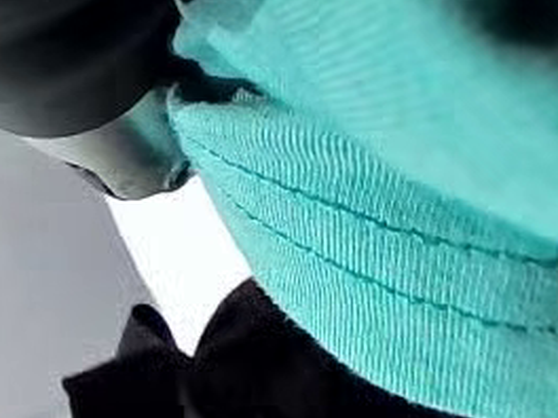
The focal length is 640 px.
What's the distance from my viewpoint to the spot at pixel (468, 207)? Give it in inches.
About 2.5 inches from the camera.
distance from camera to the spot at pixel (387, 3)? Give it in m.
It's 0.054 meters away.
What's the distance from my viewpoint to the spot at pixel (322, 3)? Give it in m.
Somewhere near 0.060 meters.
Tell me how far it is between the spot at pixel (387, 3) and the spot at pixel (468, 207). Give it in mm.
Estimated: 22 millimeters.
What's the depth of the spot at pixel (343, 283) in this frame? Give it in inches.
I'd say 2.8 inches.
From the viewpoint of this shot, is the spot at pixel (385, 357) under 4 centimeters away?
Nope.
